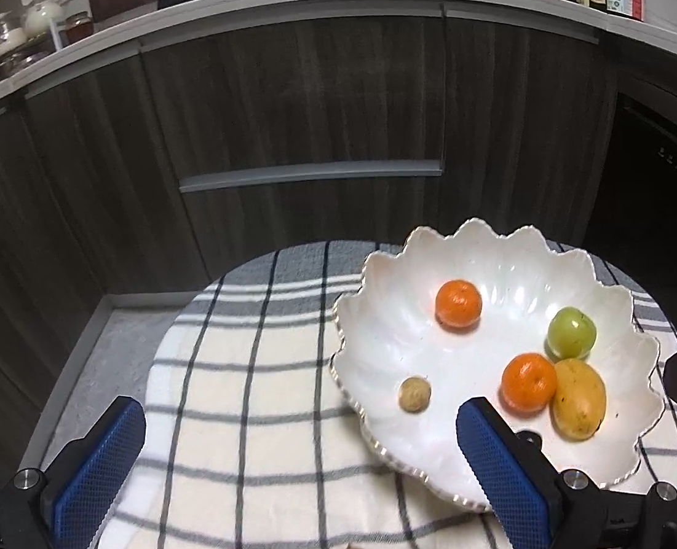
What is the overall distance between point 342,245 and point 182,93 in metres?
0.50

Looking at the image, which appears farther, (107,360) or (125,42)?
(107,360)

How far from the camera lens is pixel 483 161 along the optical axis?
2.503ft

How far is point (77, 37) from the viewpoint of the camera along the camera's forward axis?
856 millimetres

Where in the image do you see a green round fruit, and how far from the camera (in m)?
(571, 331), 0.284 m

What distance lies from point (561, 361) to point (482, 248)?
14.0 cm

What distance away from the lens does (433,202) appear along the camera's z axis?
32.86 inches

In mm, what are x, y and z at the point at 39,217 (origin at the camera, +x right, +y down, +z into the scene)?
(-758, -161, 739)

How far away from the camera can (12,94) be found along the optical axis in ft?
1.89

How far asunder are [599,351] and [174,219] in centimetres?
88.7

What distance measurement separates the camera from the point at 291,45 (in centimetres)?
61.3

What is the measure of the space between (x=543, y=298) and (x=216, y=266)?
2.657 feet

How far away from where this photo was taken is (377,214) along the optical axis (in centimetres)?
85.8

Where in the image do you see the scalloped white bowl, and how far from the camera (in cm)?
(367, 299), 32.6 cm

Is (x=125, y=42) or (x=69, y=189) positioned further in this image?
(x=69, y=189)

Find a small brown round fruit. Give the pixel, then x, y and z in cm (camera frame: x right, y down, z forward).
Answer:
[414, 395], at (6.0, 9.2, 27.7)

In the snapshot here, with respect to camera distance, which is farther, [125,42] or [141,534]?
[125,42]

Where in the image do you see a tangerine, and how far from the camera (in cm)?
(457, 303), 33.2 cm

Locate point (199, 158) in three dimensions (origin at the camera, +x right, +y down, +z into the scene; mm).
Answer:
(-300, -259, 764)

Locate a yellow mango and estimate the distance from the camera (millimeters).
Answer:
(579, 399), 240 millimeters

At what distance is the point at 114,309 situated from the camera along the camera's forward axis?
3.558ft

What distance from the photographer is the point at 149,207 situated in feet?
2.74
